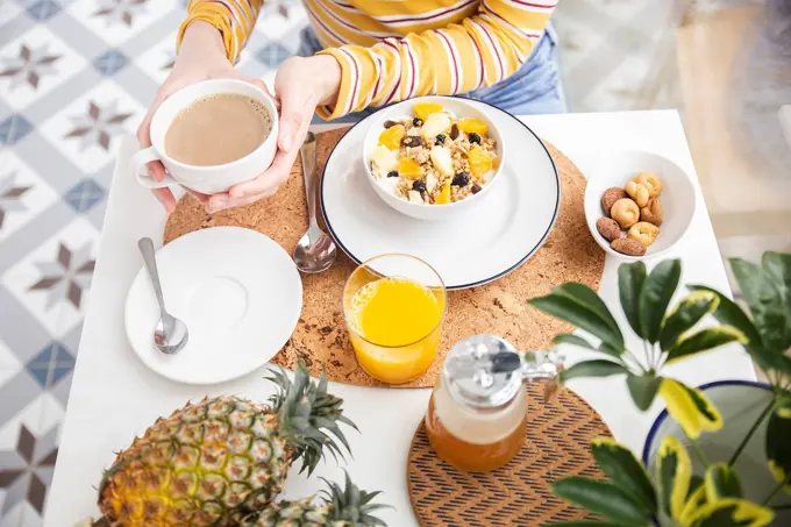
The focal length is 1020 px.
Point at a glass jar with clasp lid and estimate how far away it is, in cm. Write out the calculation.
Position in the image: (484, 401)
Edges: (448, 462), (515, 350)
Apparent size = √((515 − 448)² + (462 − 350)²) = 131 px
True size ≈ 10.9 cm
Distance from the camera = focal length × true size / apparent size = 1020 × 10.9 / 131 = 84.9 cm
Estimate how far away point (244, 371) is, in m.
0.989
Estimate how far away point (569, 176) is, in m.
1.130
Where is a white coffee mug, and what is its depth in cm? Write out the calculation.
Position in the image: (212, 172)
Edges: (134, 170), (277, 115)
Apparent size = √((277 − 134)² + (170 − 115)²) = 153 px
True size ≈ 14.6 cm
Distance from the camera = focal length × true size / apparent size = 1020 × 14.6 / 153 = 97.3 cm
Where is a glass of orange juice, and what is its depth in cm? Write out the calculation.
Position in the image: (394, 317)
Edges: (393, 254), (397, 383)
Apparent size = √((397 − 393)² + (383 − 254)²) = 129 px
True size ≈ 12.5 cm
Distance from the camera = focal length × true size / apparent size = 1020 × 12.5 / 129 = 98.8 cm
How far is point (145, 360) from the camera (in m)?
0.999
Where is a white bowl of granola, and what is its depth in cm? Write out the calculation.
Position in the image: (433, 156)
Edges: (363, 156), (503, 156)
Apparent size = 503 − 363 = 140 px
True size ≈ 14.6 cm
Distance from the camera = focal length × true size / apparent size = 1020 × 14.6 / 140 = 106.4 cm
